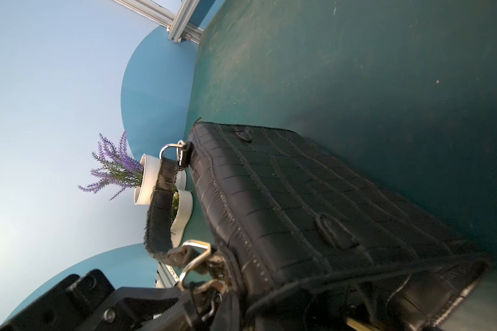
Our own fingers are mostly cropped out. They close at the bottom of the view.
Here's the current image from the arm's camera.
1. Please report the distance between the fingertips and the bag @ 344,270. Reply in plain English.
It measures 4.7 centimeters.
